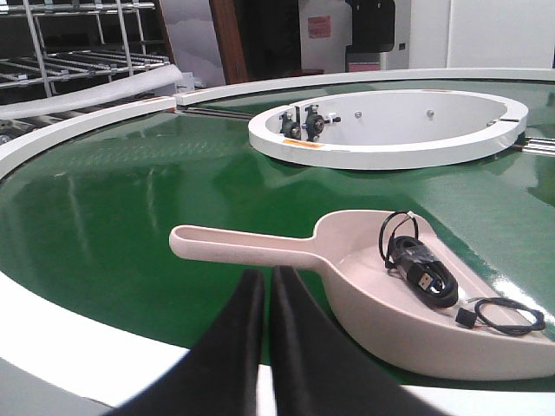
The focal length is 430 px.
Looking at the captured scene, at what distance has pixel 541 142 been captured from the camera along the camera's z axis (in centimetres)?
80.1

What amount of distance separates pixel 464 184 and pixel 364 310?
0.404 metres

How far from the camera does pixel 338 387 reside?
65mm

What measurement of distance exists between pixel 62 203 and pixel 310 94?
106.4 centimetres

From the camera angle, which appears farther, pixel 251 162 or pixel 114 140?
pixel 114 140

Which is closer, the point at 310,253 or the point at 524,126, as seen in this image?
the point at 310,253

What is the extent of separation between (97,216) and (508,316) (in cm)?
52.7

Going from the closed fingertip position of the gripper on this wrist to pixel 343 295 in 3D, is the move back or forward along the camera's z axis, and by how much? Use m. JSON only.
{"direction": "forward", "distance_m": 0.204}

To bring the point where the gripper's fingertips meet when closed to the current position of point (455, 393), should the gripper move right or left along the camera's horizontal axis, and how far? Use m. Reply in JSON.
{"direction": "right", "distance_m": 0.108}

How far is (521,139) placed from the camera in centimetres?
82.8

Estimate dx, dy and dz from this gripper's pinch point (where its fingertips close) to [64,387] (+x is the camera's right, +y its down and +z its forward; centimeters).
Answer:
(-12.8, 9.7, 15.7)

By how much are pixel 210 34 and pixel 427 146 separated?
1615 millimetres

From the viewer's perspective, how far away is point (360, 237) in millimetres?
466

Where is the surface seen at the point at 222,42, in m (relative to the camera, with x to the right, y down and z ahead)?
(-0.199, -0.690, 2.036)

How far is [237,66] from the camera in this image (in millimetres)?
2107

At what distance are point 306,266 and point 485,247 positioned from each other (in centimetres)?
23.7

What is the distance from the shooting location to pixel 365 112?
125.1 centimetres

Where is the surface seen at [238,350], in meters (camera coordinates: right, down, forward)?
(-0.005, 0.029, 0.076)

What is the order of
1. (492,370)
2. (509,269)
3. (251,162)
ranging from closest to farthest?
(492,370)
(509,269)
(251,162)

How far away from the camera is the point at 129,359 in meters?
0.295

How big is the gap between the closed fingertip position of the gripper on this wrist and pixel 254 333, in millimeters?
38

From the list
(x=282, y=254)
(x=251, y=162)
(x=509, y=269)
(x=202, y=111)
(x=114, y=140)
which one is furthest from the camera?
(x=202, y=111)

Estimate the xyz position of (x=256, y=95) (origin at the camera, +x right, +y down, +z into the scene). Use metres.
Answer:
(-0.032, -0.355, 1.636)

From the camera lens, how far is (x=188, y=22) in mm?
2150

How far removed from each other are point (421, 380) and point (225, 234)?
181 mm

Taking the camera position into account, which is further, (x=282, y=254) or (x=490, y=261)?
(x=490, y=261)

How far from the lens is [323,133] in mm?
1230
